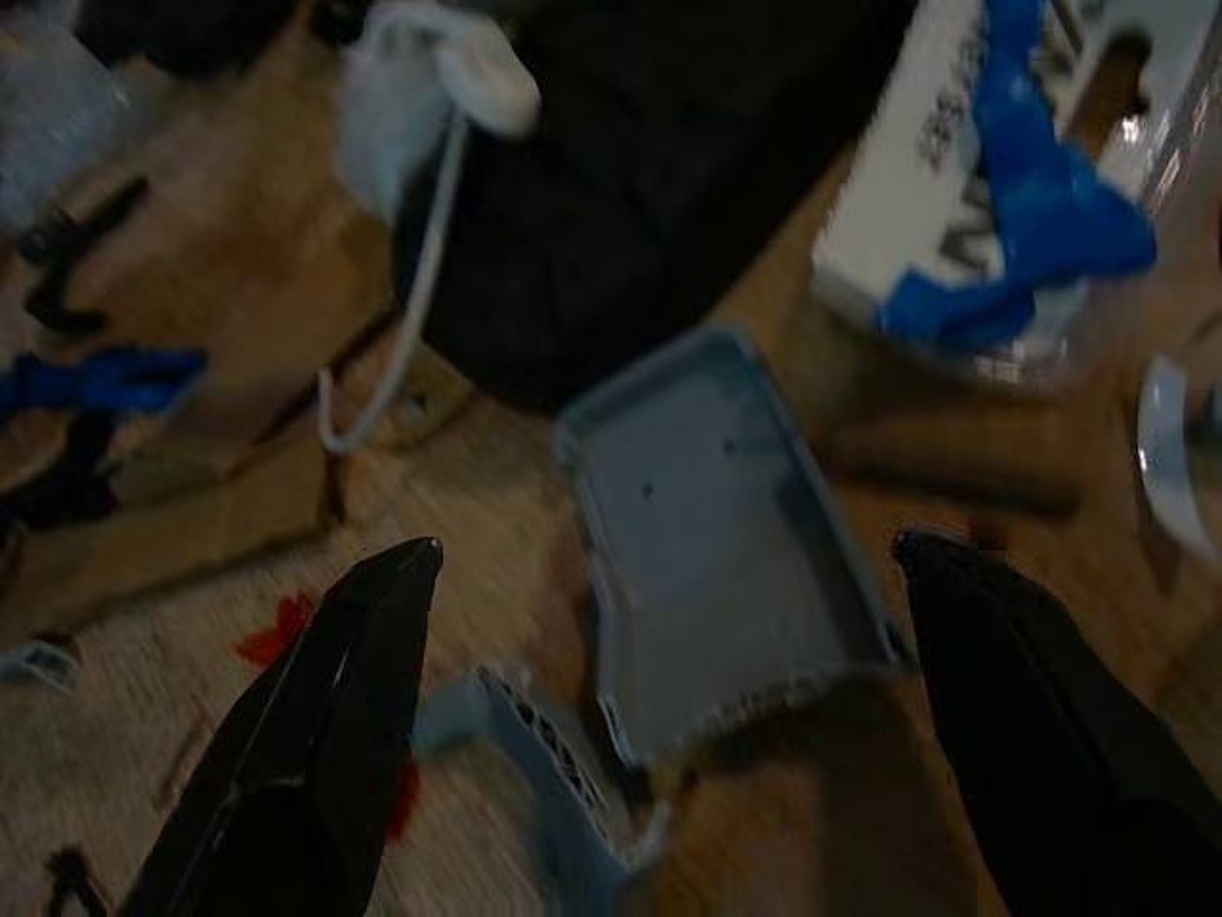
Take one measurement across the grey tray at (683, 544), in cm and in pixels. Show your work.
Real size ~ 4.8 cm
Opposite edges: (592, 581), (828, 487)
Size in the image = sqrt((828 - 592)**2 + (581 - 487)**2) = 254 px
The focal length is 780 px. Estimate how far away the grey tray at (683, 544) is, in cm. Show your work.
Distance from the camera = focal length * real size / size in the image = 780 * 4.8 / 254 = 14.7 cm
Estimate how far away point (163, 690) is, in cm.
21.6
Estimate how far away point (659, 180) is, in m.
0.161
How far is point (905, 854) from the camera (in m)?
0.119
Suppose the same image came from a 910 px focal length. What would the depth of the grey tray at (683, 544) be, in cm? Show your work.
Distance from the camera = focal length * real size / size in the image = 910 * 4.8 / 254 = 17.2 cm
